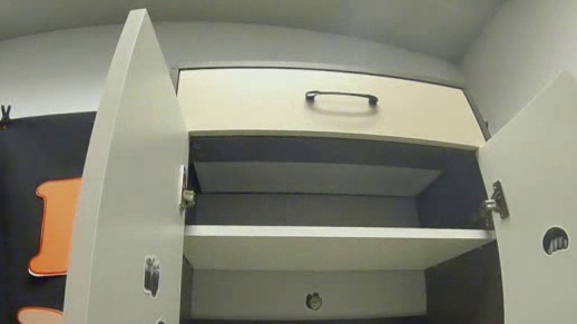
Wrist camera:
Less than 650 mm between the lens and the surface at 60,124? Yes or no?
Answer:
no
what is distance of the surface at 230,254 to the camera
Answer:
It's about 49.6 cm away.
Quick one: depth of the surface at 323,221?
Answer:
The surface at 323,221 sits about 68.0 cm away.
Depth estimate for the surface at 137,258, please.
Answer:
About 22.2 cm.
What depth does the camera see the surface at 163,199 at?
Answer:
It's about 31.3 cm away.
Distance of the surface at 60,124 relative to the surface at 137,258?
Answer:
Around 113.4 cm.
